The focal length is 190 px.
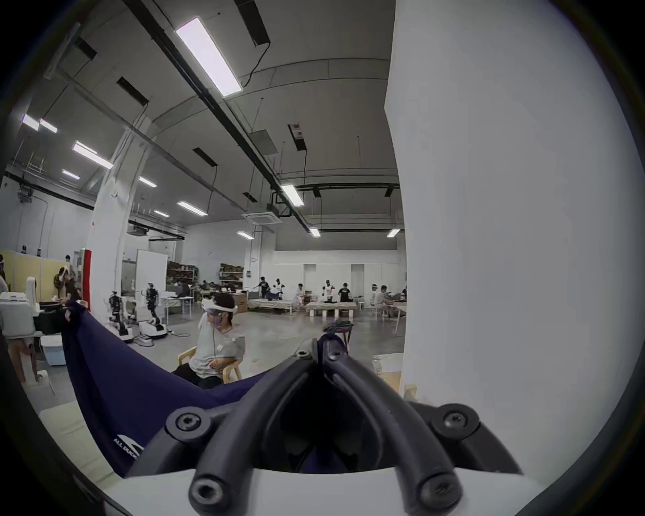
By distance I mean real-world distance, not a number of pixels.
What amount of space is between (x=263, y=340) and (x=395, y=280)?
6.13 meters

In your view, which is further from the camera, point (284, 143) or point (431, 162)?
point (284, 143)

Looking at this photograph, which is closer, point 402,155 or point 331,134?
point 402,155

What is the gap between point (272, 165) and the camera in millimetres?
6033

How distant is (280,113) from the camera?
3.77 meters

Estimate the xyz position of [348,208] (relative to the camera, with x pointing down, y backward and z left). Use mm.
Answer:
(-2476, -9196, -1261)

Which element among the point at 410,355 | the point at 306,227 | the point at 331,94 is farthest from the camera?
the point at 306,227

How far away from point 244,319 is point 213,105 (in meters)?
6.14

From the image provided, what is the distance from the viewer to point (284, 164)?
6.03 metres

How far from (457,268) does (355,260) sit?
25.634ft

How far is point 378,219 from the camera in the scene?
922.8 centimetres

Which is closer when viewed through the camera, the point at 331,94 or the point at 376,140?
the point at 331,94

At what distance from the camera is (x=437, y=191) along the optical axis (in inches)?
29.72

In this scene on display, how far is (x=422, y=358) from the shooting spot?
0.85 metres

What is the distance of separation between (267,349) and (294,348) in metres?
0.57

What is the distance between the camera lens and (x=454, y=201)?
0.62 meters

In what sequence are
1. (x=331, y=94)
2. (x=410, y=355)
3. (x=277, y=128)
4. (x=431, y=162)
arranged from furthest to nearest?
1. (x=277, y=128)
2. (x=331, y=94)
3. (x=410, y=355)
4. (x=431, y=162)

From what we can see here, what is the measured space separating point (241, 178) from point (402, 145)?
7.09 meters

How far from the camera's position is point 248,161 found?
562.2cm

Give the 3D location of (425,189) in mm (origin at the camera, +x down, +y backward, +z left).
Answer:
(-375, -898, -554)

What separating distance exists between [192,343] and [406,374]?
12.964 feet

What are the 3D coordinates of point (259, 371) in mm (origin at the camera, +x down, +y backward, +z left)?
(1716, -2498, 963)

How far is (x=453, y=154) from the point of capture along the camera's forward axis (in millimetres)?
568
